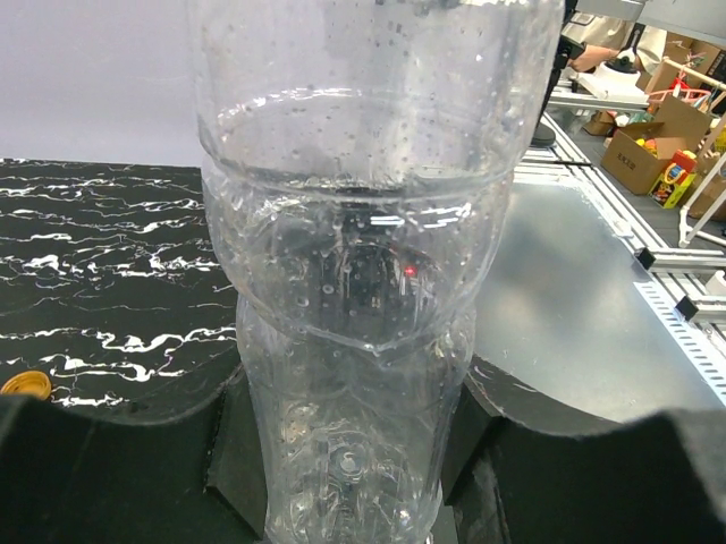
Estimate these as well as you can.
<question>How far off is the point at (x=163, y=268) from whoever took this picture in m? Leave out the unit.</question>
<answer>0.601</answer>
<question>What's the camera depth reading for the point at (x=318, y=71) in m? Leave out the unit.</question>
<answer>0.077</answer>
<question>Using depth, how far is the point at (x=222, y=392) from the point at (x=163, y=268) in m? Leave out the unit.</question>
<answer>0.576</answer>
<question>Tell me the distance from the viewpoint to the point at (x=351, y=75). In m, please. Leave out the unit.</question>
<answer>0.077</answer>
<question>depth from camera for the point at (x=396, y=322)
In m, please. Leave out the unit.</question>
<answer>0.088</answer>
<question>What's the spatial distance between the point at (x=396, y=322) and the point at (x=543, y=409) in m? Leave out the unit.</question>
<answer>0.031</answer>
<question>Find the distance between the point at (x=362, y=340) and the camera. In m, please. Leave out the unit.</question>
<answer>0.088</answer>
